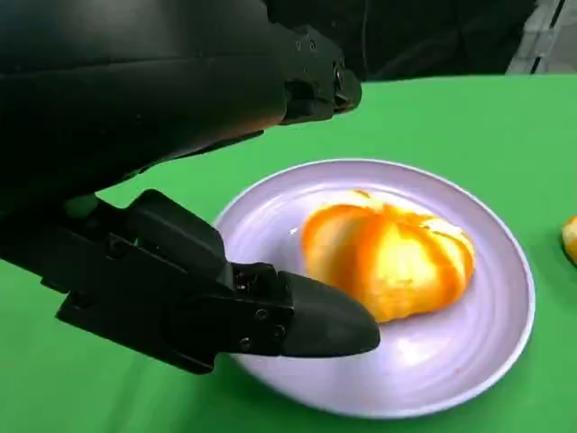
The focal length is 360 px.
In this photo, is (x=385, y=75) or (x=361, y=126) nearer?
(x=361, y=126)

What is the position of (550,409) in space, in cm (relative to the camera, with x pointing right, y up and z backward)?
(12.8, -9.6, -17.5)

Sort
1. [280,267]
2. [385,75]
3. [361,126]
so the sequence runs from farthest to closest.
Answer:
[385,75] → [361,126] → [280,267]

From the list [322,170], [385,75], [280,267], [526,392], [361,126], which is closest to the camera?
[526,392]

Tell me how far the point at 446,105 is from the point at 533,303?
310mm

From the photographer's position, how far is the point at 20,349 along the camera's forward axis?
213mm

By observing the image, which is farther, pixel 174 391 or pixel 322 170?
pixel 322 170

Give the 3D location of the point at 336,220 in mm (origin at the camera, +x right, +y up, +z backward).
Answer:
(27, -2, -222)

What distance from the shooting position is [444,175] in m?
0.329

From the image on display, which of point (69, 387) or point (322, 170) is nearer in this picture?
point (69, 387)

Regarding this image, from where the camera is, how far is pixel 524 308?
0.645 feet

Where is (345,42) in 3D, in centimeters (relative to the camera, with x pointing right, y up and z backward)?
(12.3, 41.3, -83.1)

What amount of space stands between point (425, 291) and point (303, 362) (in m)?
0.079

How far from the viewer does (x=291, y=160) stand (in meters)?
0.360

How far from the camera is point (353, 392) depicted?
0.179 m

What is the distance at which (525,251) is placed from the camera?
0.257 meters

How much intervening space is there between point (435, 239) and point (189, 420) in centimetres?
16.8

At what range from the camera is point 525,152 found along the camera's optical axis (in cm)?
35.3

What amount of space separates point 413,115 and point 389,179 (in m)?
0.169

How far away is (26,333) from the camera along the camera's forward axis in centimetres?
22.2

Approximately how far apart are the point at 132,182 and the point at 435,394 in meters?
0.309

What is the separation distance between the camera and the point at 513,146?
0.361 m

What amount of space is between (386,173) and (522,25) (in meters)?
0.840
